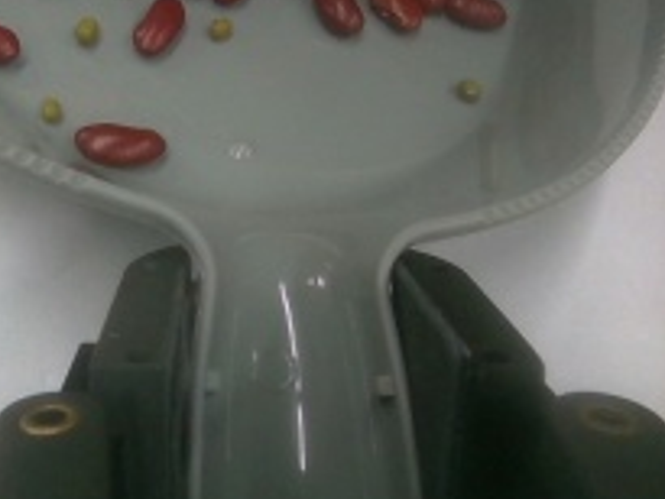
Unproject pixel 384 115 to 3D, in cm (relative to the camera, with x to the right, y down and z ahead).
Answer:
(1.0, -2.9, 15.6)

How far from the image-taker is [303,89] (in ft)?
0.502

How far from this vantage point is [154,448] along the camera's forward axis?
0.231 ft

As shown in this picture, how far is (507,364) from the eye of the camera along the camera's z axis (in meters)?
0.077

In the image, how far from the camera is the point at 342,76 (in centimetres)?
15.9

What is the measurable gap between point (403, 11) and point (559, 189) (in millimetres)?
77

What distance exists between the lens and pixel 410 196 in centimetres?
13.6

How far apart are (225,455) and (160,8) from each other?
104 millimetres

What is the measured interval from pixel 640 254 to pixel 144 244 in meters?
0.109

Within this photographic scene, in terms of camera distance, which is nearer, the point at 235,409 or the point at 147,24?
the point at 235,409

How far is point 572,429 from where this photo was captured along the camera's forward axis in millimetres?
71

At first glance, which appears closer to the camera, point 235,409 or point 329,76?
point 235,409

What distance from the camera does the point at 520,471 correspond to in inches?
3.01

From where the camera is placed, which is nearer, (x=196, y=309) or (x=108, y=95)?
(x=196, y=309)

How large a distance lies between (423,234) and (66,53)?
0.084 metres

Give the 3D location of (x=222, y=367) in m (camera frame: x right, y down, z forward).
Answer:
(-0.014, 0.015, 0.086)

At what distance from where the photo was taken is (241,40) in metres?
0.156

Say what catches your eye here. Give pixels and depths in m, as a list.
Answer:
- grey handle [296, 458]: 0.079 m
- pan [572, 166]: 0.119 m
